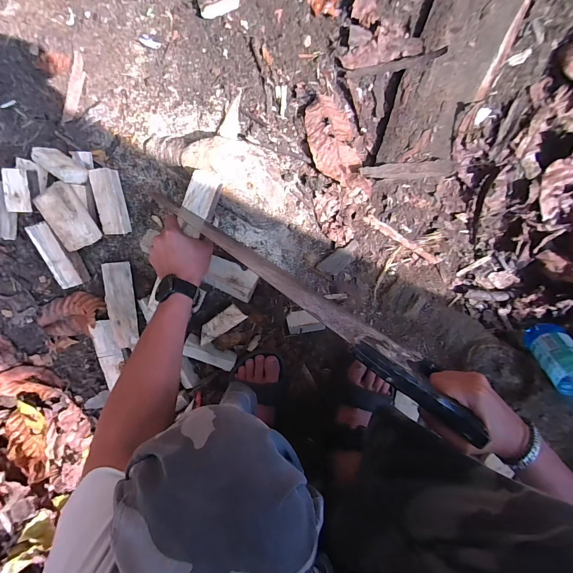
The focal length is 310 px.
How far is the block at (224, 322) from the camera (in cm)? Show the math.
Opposite edges: (200, 344), (243, 313)
Actual size: about 9.8 cm
Apparent size = sqrt((243 - 200)^2 + (344 - 313)^2) = 53 px
Depth = focal length * actual size / apparent size = 310 * 9.8 / 53 = 57.3 cm
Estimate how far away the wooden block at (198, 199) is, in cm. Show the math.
Opposite edges: (210, 171), (188, 235)
Actual size: about 10.4 cm
Apparent size = sqrt((210 - 188)^2 + (235 - 171)^2) = 68 px
Depth = focal length * actual size / apparent size = 310 * 10.4 / 68 = 47.4 cm
